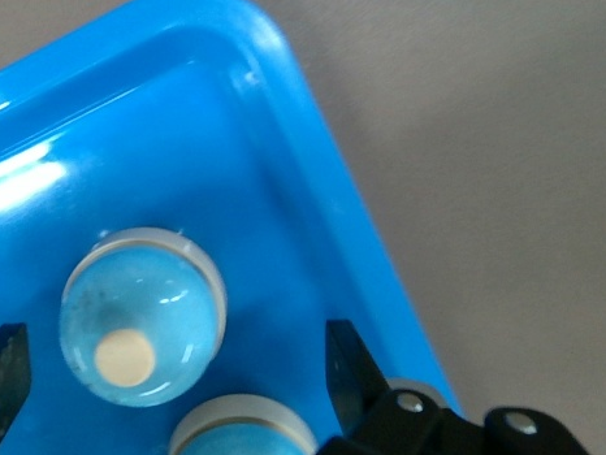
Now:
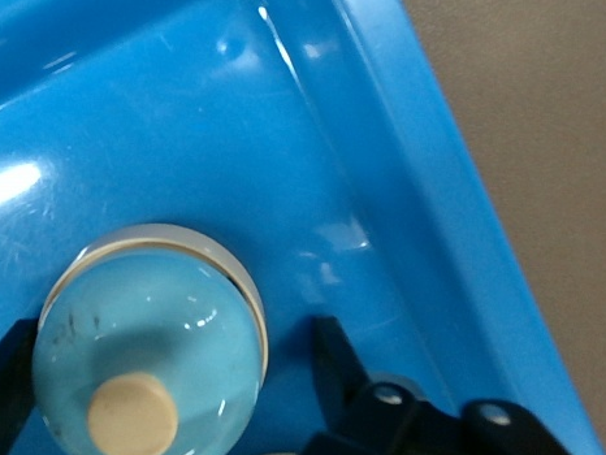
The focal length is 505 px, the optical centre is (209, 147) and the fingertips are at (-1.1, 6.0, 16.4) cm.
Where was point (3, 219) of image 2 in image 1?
[38, 222]
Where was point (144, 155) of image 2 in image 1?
[139, 176]
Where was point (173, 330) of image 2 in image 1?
[154, 303]
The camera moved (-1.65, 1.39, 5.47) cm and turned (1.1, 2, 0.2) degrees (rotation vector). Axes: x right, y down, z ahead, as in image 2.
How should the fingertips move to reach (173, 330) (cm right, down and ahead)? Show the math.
In image 1: (154, 303)
Lens distortion: small
Without the rotation = (154, 303) rotated by (-1.1, -2, -0.2) degrees = (136, 315)
Disparity in x = 136 - 173 = -37 px
Pixels from centre = 136 - 209 = -73 px
Depth = (focal length * move right - pixels from centre * move ahead) / disparity = (505 * (-1.65) - (-73) * 5.47) / (-37) = (-833.25 - (-399.31)) / (-37) = -433.94 / (-37) = 11.7 cm
Right of the camera = (x - centre x) * depth / focal length = (173 - 209) * 11.7 / 505 = -0.8 cm
Down from the camera = (y - centre y) * depth / focal length = (330 - 147) * 11.7 / 505 = 4.2 cm
From the fingertips = (right, down, depth) - fingertips = (-0.8, 4.2, 11.7) - (-1.1, 6.0, 16.4) = (0.3, -1.8, -4.7) cm
Between the fingers? no
